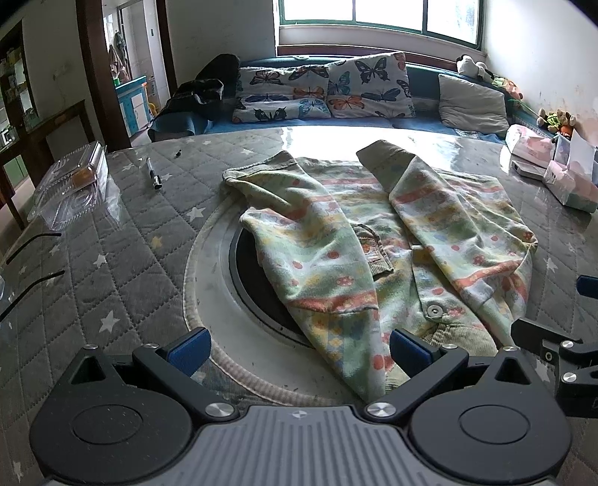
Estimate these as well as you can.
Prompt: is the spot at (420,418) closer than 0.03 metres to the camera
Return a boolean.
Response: False

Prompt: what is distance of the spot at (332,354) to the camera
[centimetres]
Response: About 17.7 centimetres

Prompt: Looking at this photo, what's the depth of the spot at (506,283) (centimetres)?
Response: About 19.9 centimetres

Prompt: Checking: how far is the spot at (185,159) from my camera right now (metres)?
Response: About 0.428 metres

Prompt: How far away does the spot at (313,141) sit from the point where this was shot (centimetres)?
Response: About 44.9 centimetres

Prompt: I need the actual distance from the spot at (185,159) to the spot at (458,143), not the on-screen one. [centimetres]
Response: About 53.3 centimetres

